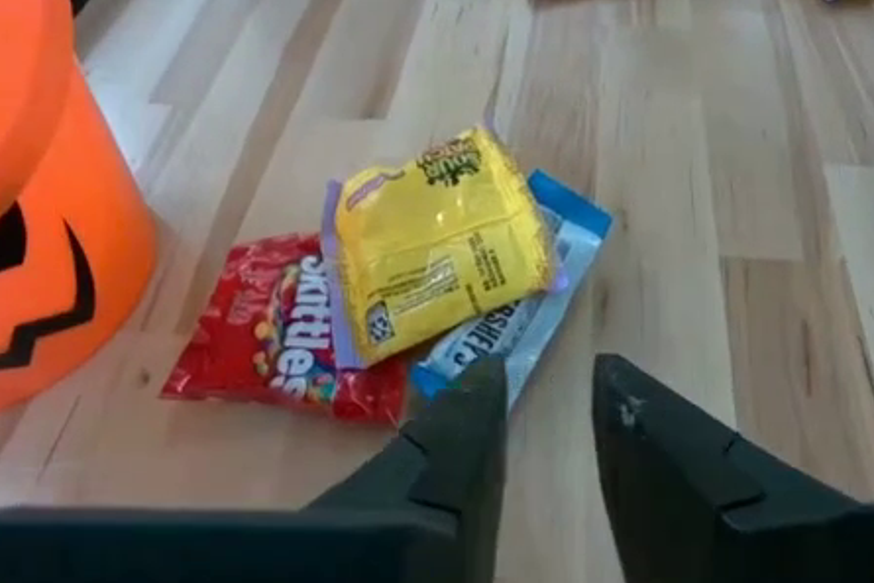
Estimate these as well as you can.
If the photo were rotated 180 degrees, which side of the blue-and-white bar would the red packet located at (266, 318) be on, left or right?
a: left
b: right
b
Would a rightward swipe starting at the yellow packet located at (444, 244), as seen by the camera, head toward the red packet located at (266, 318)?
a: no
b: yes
a
